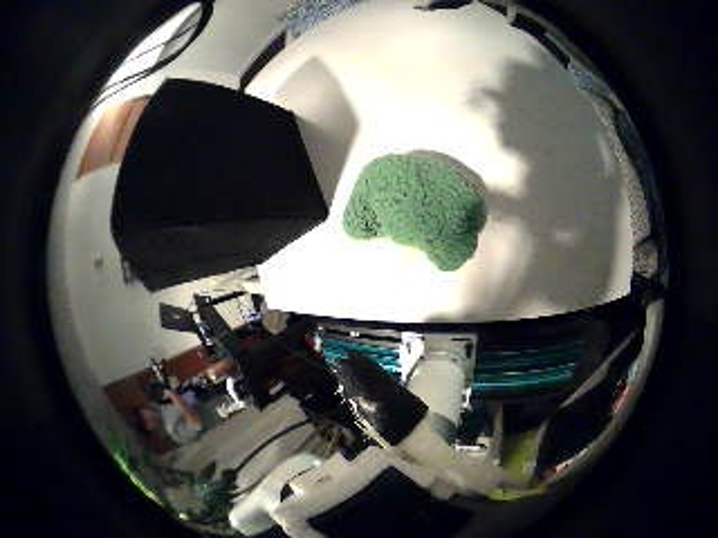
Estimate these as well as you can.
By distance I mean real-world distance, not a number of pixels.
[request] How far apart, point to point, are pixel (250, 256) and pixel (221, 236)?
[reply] 14.9 centimeters
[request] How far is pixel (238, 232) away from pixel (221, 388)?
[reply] 126.6 centimeters
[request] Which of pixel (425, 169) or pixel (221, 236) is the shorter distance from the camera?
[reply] Pixel (425, 169)
